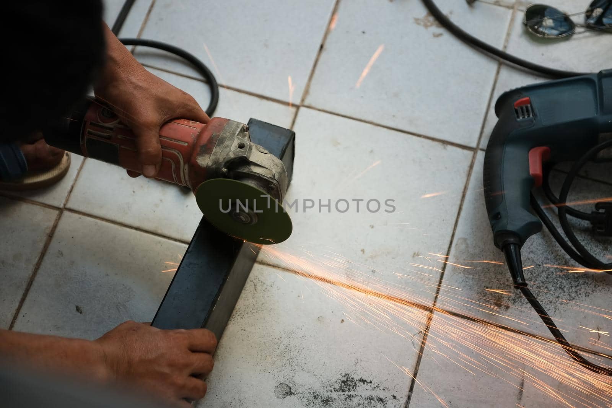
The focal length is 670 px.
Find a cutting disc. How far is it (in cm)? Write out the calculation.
Position in the image: (243, 210)
Endpoints: (196, 188), (290, 233)
Apparent span = sqrt((290 - 196)^2 + (233 - 188)^2) = 104 px
Real span ≈ 10.3 cm
Distance from the camera = focal length * real span / apparent span = 670 * 10.3 / 104 = 66.4 cm
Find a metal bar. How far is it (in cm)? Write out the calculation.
Position in the image: (217, 258)
Endpoints: (182, 328), (283, 128)
Apparent span = sqrt((283 - 182)^2 + (328 - 128)^2) = 224 px
Real span ≈ 23.6 cm
Distance from the camera = focal length * real span / apparent span = 670 * 23.6 / 224 = 70.6 cm
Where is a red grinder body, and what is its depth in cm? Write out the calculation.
Position in the image: (122, 143)
Endpoints: (45, 134), (210, 152)
Apparent span = sqrt((210 - 45)^2 + (152 - 134)^2) = 166 px
Real span ≈ 16.9 cm
Distance from the camera = focal length * real span / apparent span = 670 * 16.9 / 166 = 68.2 cm
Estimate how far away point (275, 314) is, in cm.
79.6
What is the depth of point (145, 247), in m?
0.829
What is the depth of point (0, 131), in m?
0.471
